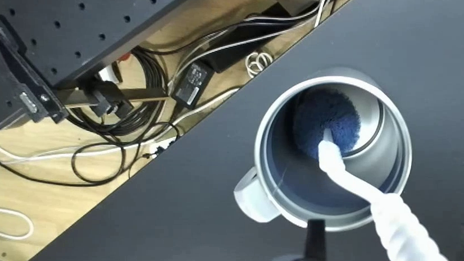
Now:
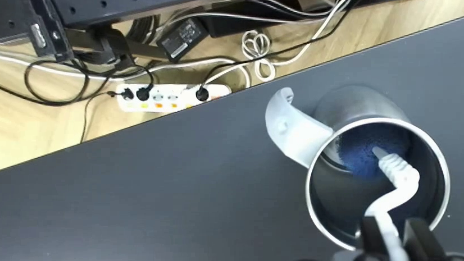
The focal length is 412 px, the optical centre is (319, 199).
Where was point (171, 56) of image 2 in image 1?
[187, 103]
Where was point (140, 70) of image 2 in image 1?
[165, 126]
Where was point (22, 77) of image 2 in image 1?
[70, 168]
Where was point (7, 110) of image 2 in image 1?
[67, 201]
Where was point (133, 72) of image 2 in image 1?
[160, 130]
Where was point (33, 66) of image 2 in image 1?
[77, 155]
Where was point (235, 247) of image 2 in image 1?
[278, 252]
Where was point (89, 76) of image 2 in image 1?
[124, 147]
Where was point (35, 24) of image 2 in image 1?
[22, 93]
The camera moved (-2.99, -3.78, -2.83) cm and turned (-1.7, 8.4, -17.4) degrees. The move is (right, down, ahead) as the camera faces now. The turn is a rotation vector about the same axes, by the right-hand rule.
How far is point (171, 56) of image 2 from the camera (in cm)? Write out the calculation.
In image 1: (187, 103)
Lens distortion: small
With the camera's turn undone = (187, 103) rotated by (1.7, -8.4, 17.4) degrees = (156, 38)
Shift in y = 38 - 56 = -18 px
Pixels from centre = 38 - 199 = -161 px
Depth = (focal length * move down - pixels from centre * move ahead) / shift = (412 * (-3.78) - (-161) * (-2.83)) / (-18) = (-1557.36 - 455.63) / (-18) = -2012.99 / (-18) = 111.8 cm
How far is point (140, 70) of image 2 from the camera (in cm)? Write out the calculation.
In image 1: (165, 126)
Lens distortion: small
With the camera's turn undone = (165, 126) rotated by (1.7, -8.4, 17.4) degrees = (125, 53)
Shift in y = 53 - 70 = -17 px
Pixels from centre = 53 - 199 = -146 px
Depth = (focal length * move down - pixels from centre * move ahead) / shift = (412 * (-3.78) - (-146) * (-2.83)) / (-17) = (-1557.36 - 413.18) / (-17) = -1970.54 / (-17) = 115.9 cm
